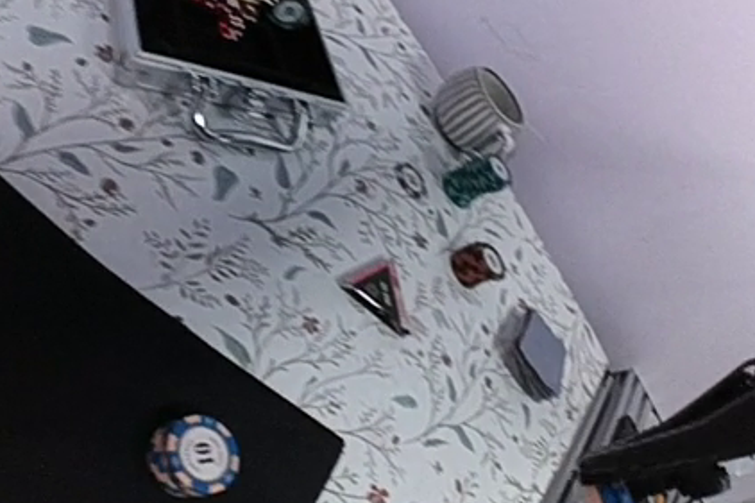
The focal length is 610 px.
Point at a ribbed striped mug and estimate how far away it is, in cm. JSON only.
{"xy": [478, 115], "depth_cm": 65.0}
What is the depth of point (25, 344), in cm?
24.7
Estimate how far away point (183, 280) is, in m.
0.341
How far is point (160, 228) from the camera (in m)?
0.346
